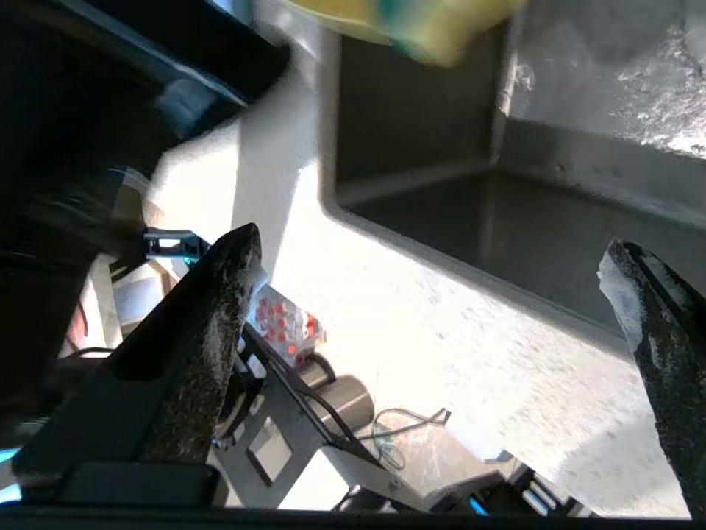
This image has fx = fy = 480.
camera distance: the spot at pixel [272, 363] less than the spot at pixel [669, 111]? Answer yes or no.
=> no
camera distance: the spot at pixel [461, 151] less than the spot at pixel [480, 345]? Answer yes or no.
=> no
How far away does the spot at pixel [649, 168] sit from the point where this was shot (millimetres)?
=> 366
